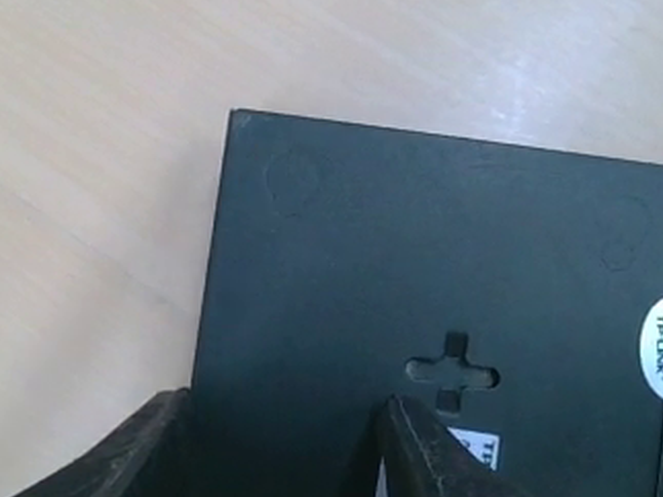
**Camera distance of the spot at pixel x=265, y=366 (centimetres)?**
The camera is 13.7 centimetres from the spot at pixel x=265, y=366.

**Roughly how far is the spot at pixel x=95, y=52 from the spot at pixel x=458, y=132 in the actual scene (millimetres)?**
83 millimetres

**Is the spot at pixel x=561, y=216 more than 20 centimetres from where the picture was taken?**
No.

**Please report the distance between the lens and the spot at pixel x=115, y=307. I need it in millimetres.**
About 175 millimetres.

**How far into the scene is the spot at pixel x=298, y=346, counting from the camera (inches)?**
Around 5.4 inches.

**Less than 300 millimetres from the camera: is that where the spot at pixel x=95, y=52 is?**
Yes.

